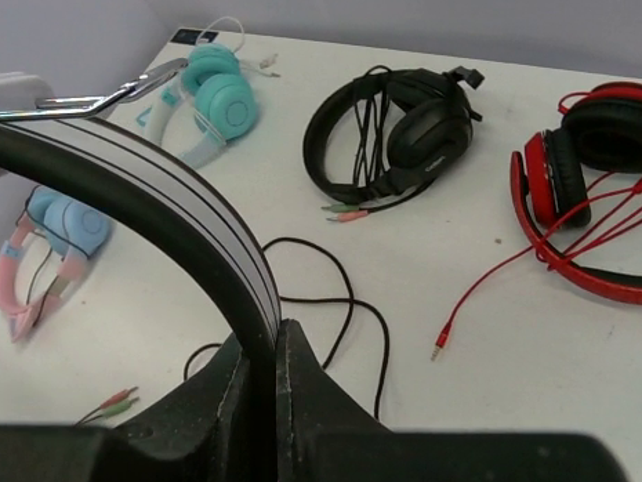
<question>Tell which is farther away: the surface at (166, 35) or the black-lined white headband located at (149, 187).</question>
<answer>surface at (166, 35)</answer>
